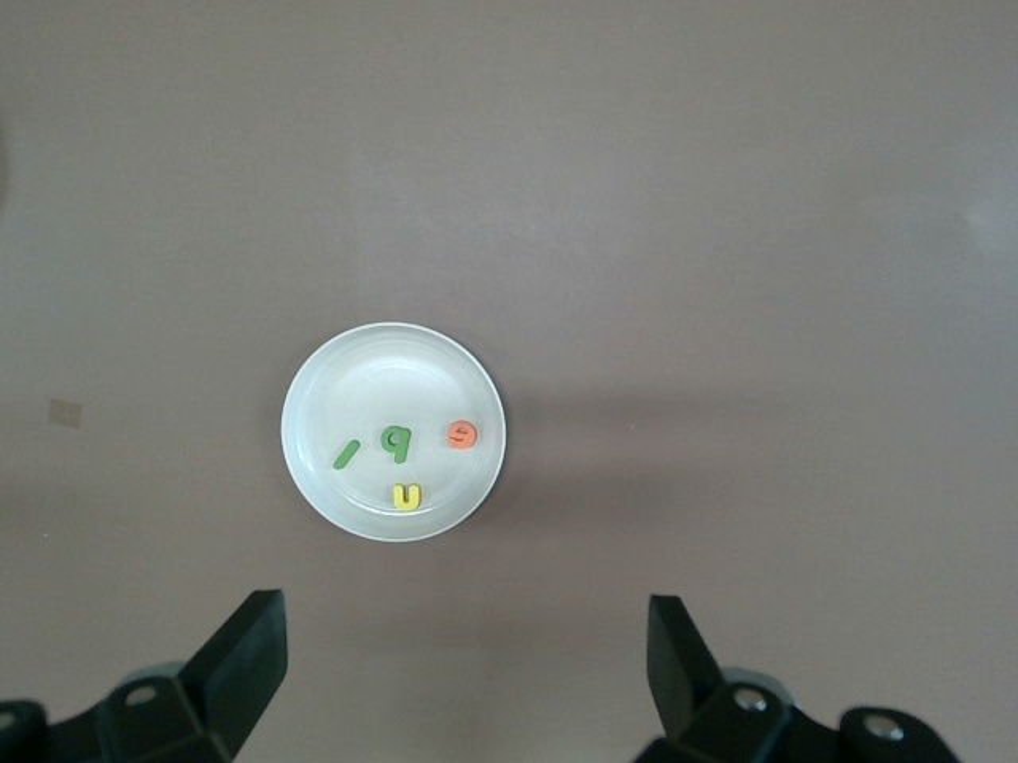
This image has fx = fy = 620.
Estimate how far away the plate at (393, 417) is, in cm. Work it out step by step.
Real span ≈ 19.7 cm
Edges: (282, 432), (505, 432)
Span in the image = 505 - 282 = 223 px
Distance = focal length · real span / span in the image = 620 · 19.7 / 223 = 54.8 cm
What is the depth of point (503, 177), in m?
0.537
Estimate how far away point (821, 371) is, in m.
0.559
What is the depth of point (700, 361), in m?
0.558
